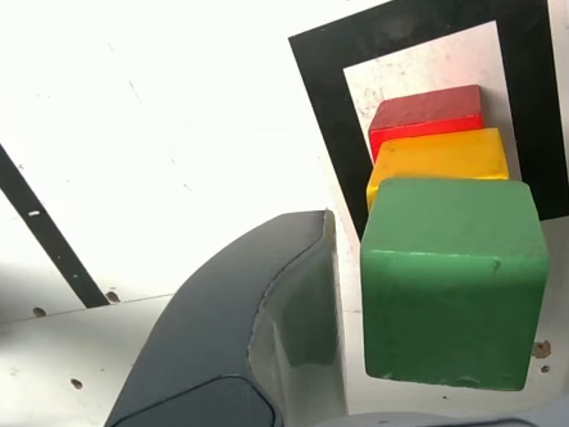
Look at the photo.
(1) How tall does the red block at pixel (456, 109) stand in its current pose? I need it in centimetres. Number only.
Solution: 3.9
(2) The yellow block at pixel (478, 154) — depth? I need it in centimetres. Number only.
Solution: 15.2
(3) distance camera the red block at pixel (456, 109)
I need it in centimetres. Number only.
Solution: 17.8
